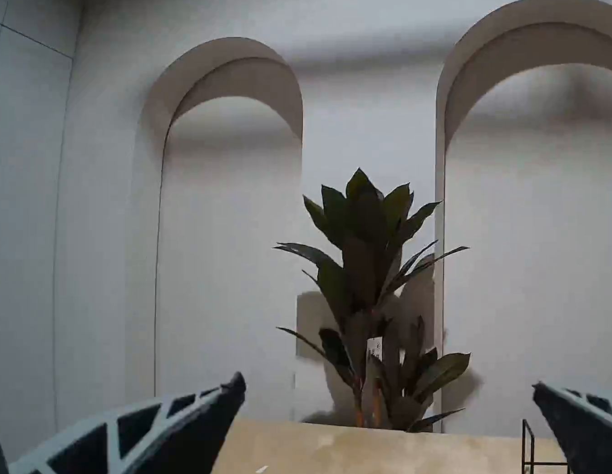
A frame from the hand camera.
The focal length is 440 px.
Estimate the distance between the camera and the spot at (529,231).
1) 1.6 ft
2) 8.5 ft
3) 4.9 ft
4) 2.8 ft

3

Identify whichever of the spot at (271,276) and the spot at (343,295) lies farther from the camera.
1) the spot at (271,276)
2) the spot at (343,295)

1

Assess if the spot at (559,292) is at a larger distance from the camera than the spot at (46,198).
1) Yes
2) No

2

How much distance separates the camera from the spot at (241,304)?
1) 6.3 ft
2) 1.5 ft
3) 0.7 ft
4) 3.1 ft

1

